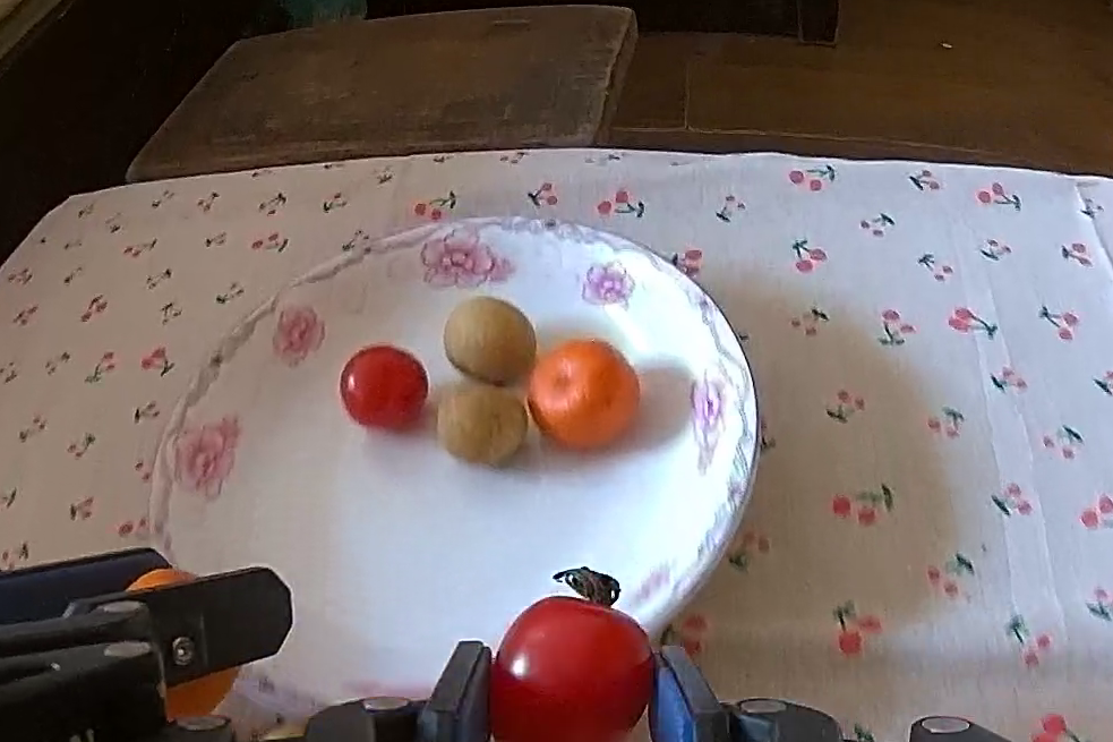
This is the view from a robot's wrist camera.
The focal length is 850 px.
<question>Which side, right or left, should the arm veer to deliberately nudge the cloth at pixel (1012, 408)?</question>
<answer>Right.</answer>
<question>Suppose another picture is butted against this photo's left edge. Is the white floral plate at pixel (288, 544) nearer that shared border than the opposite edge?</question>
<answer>Yes.</answer>
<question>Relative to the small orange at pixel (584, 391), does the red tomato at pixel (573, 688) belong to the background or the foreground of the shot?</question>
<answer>The foreground.</answer>
